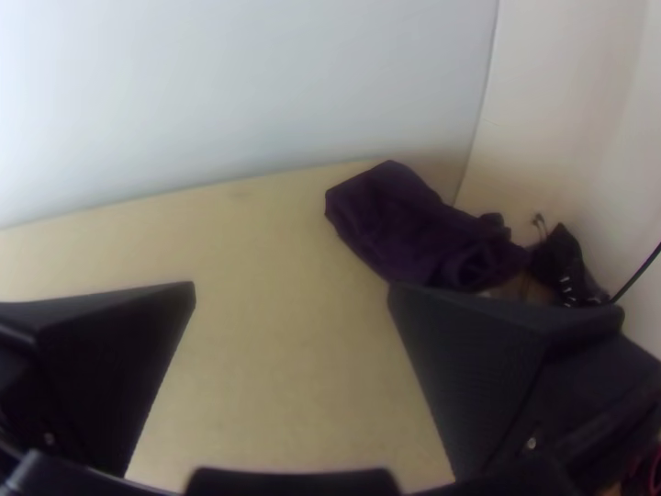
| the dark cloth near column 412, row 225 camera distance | 0.412 meters |
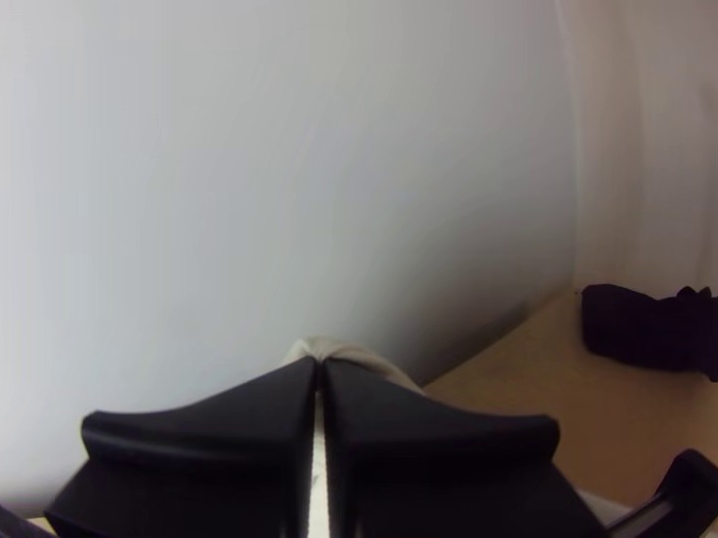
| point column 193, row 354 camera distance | 0.348 meters |
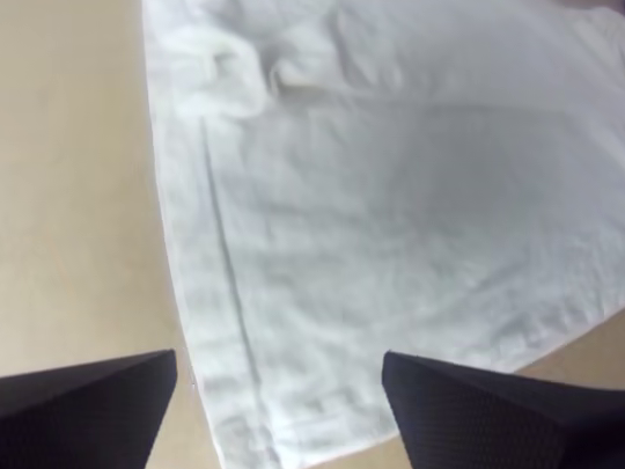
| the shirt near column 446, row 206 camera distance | 0.197 meters |
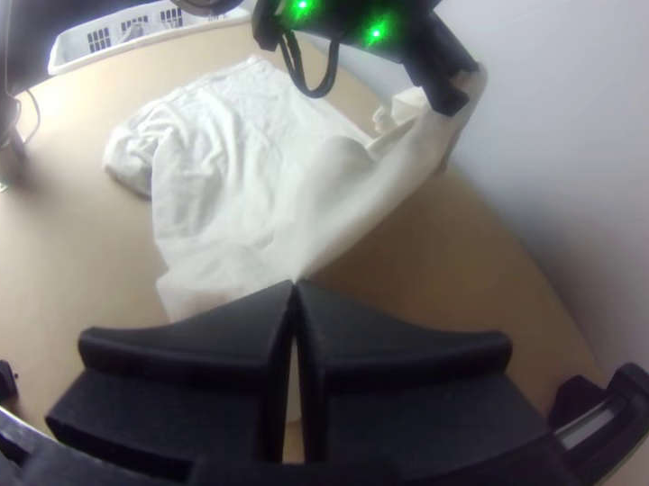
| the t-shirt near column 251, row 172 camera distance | 0.397 meters |
